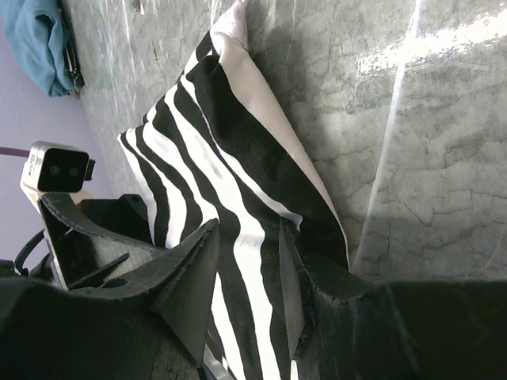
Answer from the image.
**Question:** The striped cloth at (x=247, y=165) within 2 cm of the fingers' ends? Yes or no?
**Answer:** no

